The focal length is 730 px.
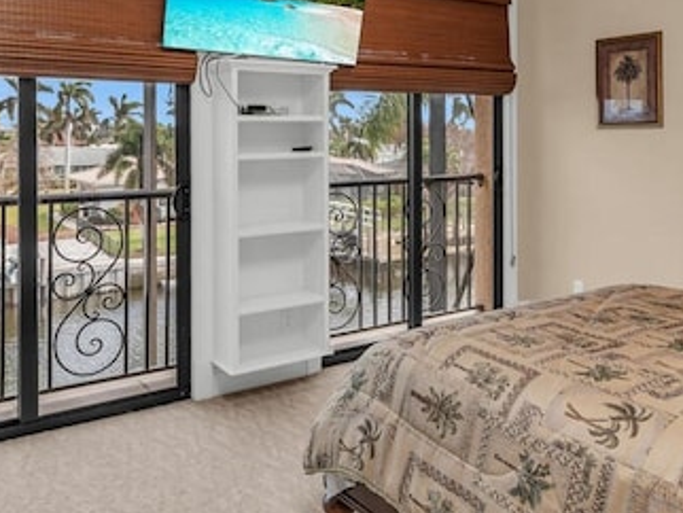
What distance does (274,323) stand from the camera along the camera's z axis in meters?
4.17

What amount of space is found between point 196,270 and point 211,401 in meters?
0.66

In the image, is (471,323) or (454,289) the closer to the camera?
(471,323)

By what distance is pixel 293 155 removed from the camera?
379 centimetres

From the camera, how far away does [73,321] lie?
12.2 ft

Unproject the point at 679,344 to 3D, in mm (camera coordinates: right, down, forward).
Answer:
(1019, 260, 2185)

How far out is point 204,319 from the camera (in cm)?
385

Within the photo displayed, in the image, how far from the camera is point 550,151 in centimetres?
477

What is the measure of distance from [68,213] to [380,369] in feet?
6.36

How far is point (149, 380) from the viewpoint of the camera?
394 cm

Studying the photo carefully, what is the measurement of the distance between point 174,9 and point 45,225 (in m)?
1.18

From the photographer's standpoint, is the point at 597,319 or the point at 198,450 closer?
the point at 597,319

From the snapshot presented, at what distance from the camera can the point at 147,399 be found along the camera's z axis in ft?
12.5

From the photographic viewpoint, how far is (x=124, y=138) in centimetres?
363

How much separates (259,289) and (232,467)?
3.70ft

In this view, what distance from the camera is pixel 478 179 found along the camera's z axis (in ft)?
16.3

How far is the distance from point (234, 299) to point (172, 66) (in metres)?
1.18

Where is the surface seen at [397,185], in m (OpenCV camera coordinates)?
(0.36, -0.46, 4.62)

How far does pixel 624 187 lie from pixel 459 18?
4.84 feet

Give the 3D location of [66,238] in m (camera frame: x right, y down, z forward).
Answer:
(-1.29, -0.10, 3.57)

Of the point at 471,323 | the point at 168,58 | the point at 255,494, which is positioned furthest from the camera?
the point at 168,58

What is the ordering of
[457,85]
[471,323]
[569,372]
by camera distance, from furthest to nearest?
1. [457,85]
2. [471,323]
3. [569,372]

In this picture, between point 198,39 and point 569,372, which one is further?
point 198,39
